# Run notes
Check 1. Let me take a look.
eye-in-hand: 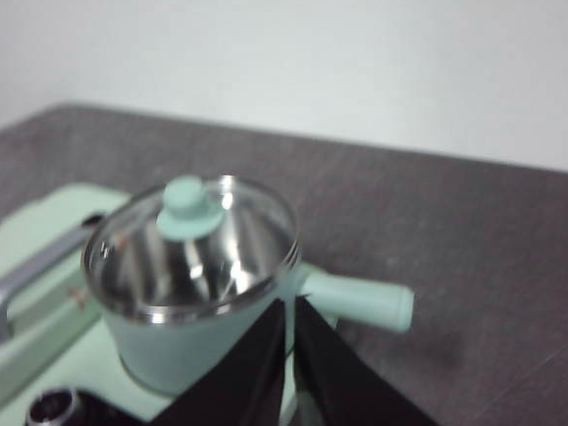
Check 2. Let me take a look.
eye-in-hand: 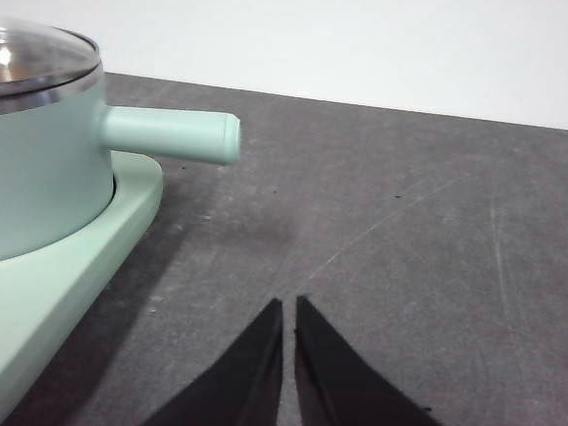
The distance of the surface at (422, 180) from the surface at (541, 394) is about 278 mm.
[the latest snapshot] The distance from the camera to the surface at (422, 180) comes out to 504 mm.
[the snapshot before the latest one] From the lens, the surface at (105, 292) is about 301 mm away.
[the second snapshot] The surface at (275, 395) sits 104 mm from the camera.
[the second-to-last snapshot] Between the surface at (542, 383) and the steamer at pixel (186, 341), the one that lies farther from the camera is the surface at (542, 383).
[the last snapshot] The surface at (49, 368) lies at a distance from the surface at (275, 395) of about 203 mm.
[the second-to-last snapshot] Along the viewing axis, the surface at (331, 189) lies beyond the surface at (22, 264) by 313 mm.
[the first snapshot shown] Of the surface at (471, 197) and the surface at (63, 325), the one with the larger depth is the surface at (471, 197).
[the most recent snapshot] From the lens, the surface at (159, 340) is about 277 mm away.
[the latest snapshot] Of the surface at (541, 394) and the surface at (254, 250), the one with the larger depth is the surface at (254, 250).
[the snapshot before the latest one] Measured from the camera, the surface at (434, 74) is 669 mm away.
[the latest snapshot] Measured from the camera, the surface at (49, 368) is 253 mm away.
